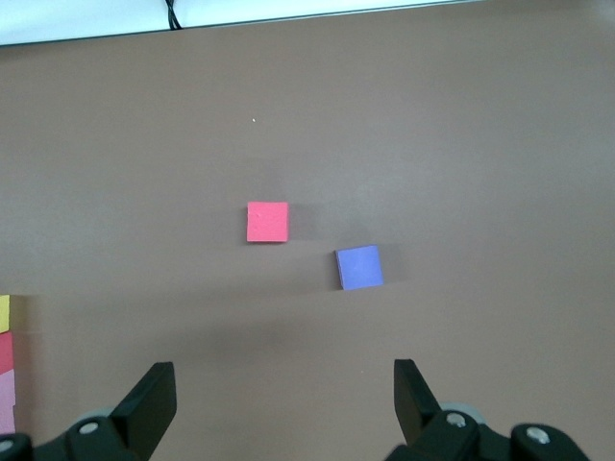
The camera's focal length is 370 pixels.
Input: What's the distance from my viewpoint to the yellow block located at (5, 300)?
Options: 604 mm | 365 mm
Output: 604 mm
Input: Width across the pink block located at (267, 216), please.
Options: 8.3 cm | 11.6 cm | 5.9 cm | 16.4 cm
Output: 5.9 cm
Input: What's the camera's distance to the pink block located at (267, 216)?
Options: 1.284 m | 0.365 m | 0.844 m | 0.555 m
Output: 0.555 m
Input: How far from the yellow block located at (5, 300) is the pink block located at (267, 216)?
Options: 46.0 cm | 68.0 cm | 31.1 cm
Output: 46.0 cm
